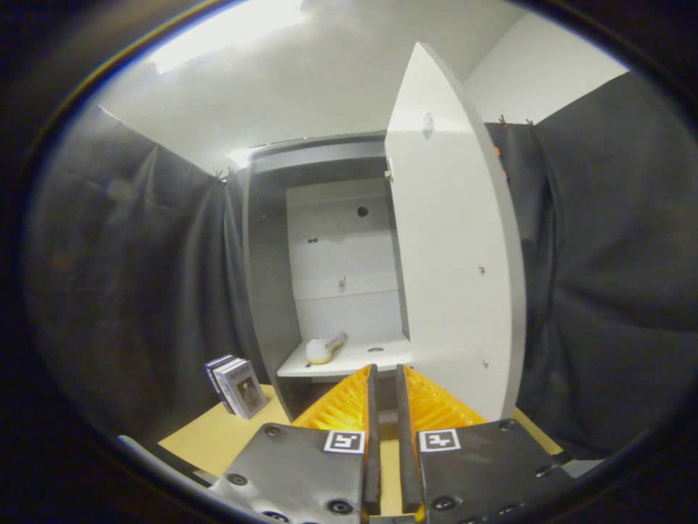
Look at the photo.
[request] Distance of the surface at (227, 252) from the lens, in inches?
[reply] 45.3 inches
[request] How far is it from the shoe cabinet at (266, 291) over to the surface at (261, 218), in inches?
[reply] 8.2 inches
[request] How far from the camera would you say the shoe cabinet at (266, 291) is, in inches?
[reply] 22.0 inches
[request] What's the distance to the surface at (562, 197) from the camera position, in inches?
[reply] 27.4 inches
[request] What distance separates the surface at (209, 258) from the camera, in inches?
[reply] 41.7 inches
